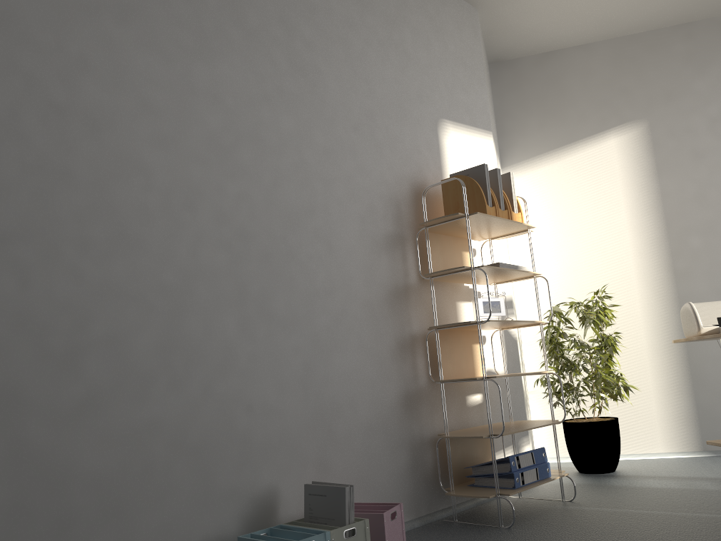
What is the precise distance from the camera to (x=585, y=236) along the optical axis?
4.52 m

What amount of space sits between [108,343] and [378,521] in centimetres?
111

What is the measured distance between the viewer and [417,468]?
292cm

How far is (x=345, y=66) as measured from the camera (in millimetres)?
3052

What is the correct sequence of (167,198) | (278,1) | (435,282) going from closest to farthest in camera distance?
1. (167,198)
2. (278,1)
3. (435,282)

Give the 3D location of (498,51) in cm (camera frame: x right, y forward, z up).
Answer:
(103, 472, 164)

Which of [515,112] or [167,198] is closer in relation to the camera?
[167,198]

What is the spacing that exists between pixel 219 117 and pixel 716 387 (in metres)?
3.61

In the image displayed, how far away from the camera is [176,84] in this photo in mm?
2324

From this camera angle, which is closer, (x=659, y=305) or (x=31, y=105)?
(x=31, y=105)

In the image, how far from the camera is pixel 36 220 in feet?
6.15

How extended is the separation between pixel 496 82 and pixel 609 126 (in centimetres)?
91

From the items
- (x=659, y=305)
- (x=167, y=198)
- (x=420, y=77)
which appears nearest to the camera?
(x=167, y=198)

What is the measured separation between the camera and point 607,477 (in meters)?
3.62

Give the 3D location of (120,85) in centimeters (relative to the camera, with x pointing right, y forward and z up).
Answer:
(-82, 216, 63)

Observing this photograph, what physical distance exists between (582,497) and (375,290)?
1.48m

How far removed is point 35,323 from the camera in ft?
5.99

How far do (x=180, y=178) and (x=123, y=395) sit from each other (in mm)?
782

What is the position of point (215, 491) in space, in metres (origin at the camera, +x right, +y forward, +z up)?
(-0.49, 2.15, -0.75)

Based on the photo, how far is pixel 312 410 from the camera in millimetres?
2524

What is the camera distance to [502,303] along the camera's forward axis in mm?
3156

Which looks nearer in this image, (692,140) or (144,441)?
(144,441)

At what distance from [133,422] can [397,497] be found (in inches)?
51.3
